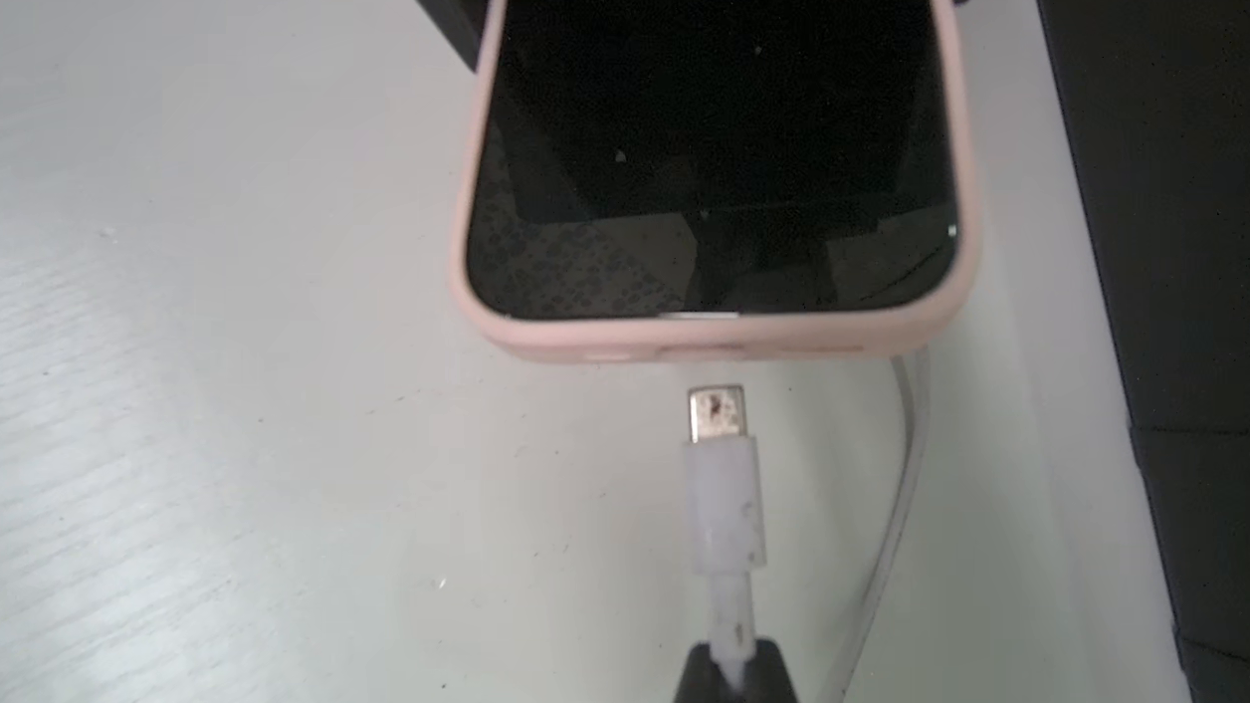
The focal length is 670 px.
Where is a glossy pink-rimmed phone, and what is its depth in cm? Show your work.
Pixel: (711, 110)
Edge pixels: (484, 38), (957, 38)
Apparent span = 957 - 484 = 473 px
Actual span: about 6.7 cm
Depth = focal length * actual span / apparent span = 670 * 6.7 / 473 = 9.5 cm
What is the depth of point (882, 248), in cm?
8.2
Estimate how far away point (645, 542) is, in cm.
18.6
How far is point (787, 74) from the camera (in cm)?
9.1
